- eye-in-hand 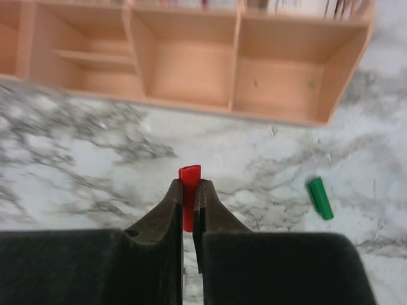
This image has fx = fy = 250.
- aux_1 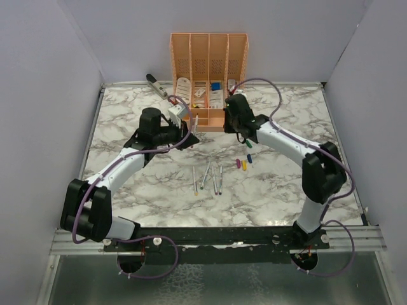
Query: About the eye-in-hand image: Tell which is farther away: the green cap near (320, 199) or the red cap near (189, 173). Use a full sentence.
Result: Seen from the camera, of the green cap near (320, 199) and the red cap near (189, 173) the further one is the green cap.
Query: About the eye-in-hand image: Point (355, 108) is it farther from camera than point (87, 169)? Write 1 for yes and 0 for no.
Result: 0
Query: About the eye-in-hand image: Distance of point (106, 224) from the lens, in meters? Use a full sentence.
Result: Point (106, 224) appears at a camera distance of 0.282 meters.
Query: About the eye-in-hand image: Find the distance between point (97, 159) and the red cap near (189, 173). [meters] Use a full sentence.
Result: The direct distance between point (97, 159) and the red cap near (189, 173) works out to 0.182 meters.
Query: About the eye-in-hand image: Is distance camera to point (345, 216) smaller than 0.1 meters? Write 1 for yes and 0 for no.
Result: 0
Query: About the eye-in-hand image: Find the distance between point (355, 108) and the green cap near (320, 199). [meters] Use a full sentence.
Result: The Euclidean distance from point (355, 108) to the green cap near (320, 199) measures 0.094 meters.
